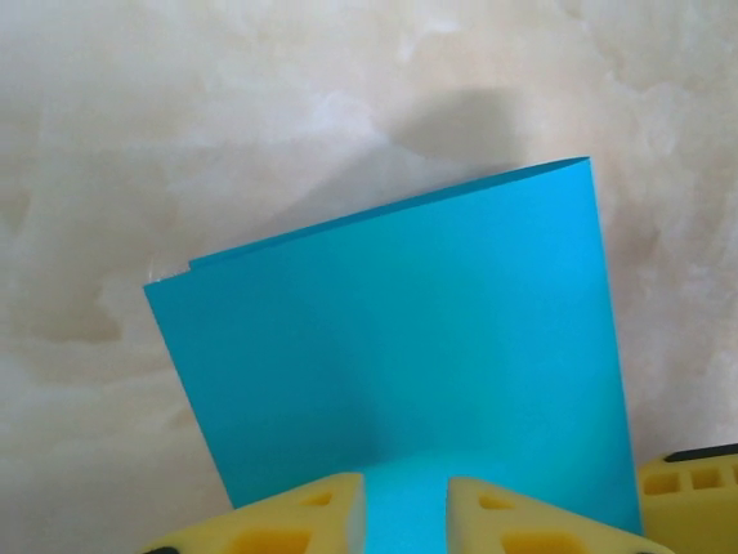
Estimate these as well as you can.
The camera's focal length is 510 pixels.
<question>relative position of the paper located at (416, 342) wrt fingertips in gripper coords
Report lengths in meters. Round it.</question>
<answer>0.00 meters to the right, 0.03 meters up and 0.01 meters forward</answer>
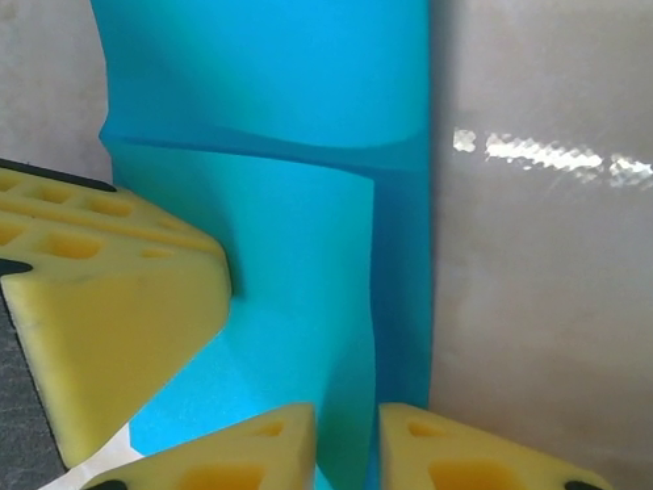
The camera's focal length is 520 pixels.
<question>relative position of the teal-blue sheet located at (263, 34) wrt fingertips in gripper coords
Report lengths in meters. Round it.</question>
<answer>0.02 meters to the left, 0.06 meters up and 0.03 meters forward</answer>
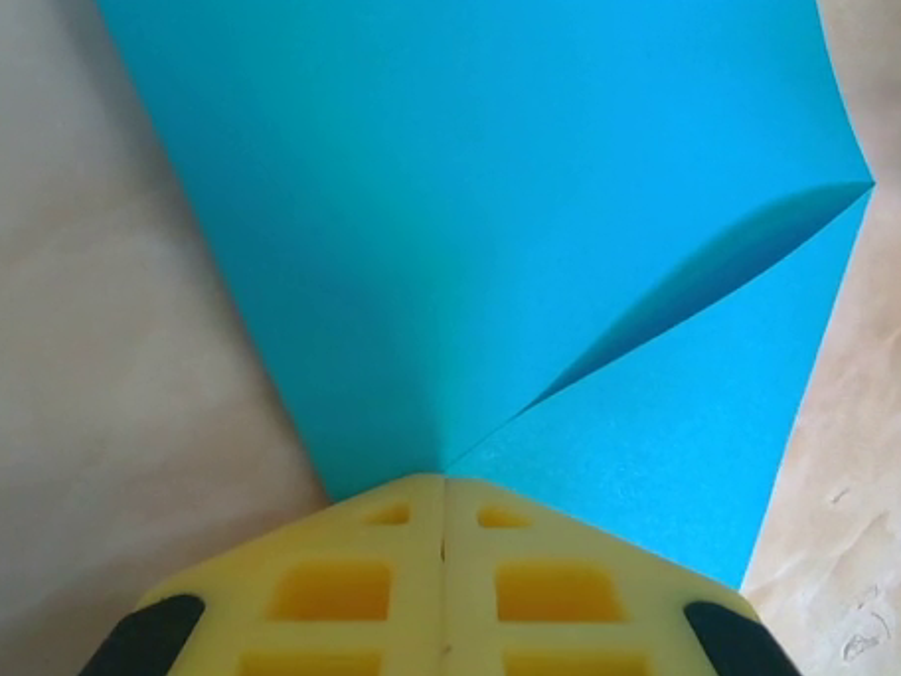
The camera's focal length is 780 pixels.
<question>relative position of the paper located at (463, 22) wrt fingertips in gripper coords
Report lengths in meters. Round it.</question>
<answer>0.00 meters to the right, 0.06 meters up and 0.02 meters forward</answer>
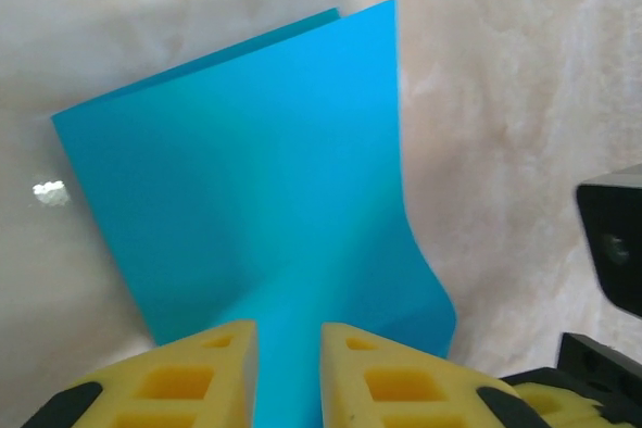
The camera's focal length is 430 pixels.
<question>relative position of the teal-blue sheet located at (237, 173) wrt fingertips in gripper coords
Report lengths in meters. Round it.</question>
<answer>0.01 meters to the left, 0.03 meters up and 0.03 meters forward</answer>
